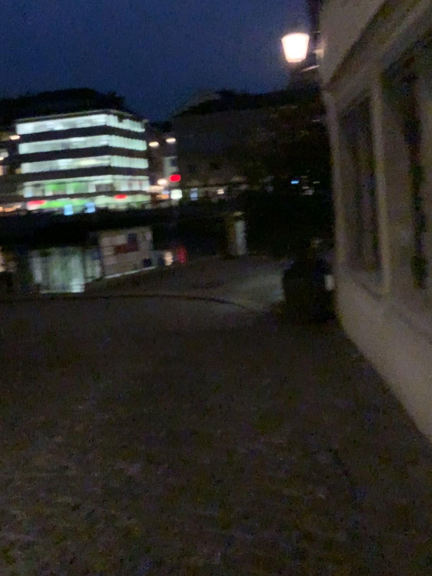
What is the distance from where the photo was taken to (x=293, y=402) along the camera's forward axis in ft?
14.1

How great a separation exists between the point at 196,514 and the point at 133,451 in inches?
34.7

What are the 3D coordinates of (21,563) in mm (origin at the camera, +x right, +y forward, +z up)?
(-773, 2539, -1094)

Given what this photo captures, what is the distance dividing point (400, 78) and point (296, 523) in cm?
269

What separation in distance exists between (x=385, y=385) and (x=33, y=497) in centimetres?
261

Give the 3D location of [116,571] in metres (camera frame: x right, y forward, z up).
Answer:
(-0.38, 2.43, -1.08)

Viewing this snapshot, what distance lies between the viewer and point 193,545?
255cm

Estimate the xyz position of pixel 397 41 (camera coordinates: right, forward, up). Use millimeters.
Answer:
(1041, 3418, 1415)

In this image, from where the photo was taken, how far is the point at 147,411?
4.31 m

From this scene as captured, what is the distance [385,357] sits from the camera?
4754 millimetres

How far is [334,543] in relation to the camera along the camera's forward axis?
2.50 m

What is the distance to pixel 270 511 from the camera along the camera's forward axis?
9.15 ft

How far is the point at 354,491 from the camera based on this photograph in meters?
2.93

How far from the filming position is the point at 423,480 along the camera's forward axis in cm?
298

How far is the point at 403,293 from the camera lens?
4446mm
